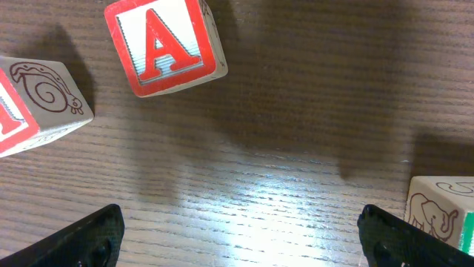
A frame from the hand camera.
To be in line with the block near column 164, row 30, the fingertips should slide 0.022 m to the left.
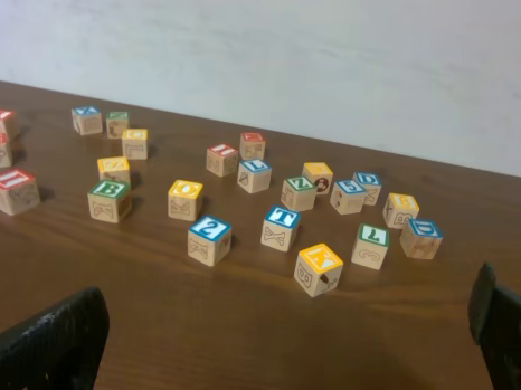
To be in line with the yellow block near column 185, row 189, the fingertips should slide 0.106 m to the left.
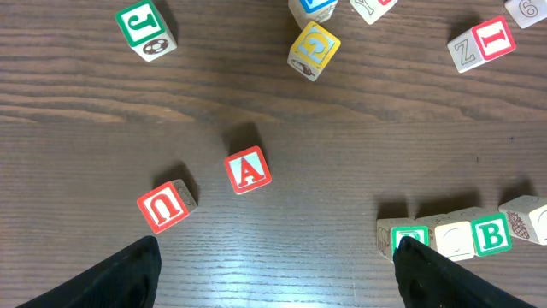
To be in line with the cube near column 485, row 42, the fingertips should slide 0.170 m to the right.
